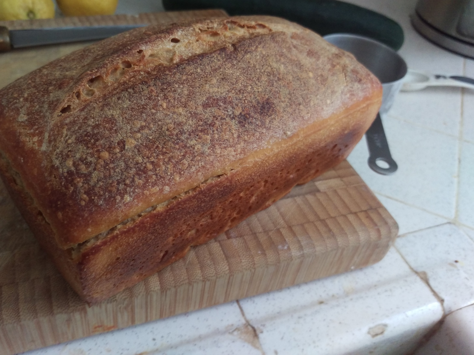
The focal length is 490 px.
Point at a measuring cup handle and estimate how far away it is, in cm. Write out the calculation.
Position in the image: (379, 148)
Edges: (376, 115), (385, 174)
Apparent size = √((385 − 376)² + (174 − 115)²) = 60 px
Actual size ≈ 4.8 cm
Depth = focal length × actual size / apparent size = 490 × 4.8 / 60 = 39.2 cm
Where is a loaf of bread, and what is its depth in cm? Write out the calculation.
Position in the image: (170, 139)
Edges: (10, 193), (369, 73)
Apparent size = √((369 − 10)² + (193 − 73)²) = 379 px
Actual size ≈ 21.5 cm
Depth = focal length × actual size / apparent size = 490 × 21.5 / 379 = 27.8 cm
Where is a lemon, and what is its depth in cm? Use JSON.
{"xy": [19, 1], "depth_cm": 43.3}
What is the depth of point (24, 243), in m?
0.295
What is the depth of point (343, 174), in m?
0.355
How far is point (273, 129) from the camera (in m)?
0.291
